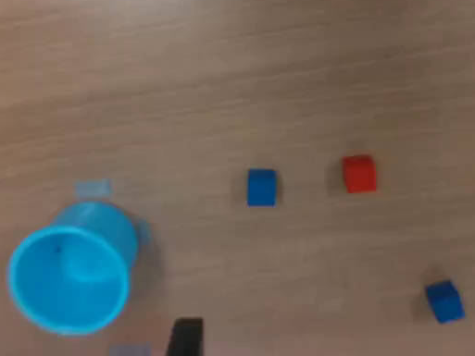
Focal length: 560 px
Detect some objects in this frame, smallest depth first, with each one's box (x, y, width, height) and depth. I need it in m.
1. red cube: [343, 155, 34, 38], 0.492 m
2. blue cube: [247, 169, 30, 37], 0.497 m
3. blue cube: [425, 280, 40, 44], 0.524 m
4. blue cup: [7, 201, 131, 134], 0.541 m

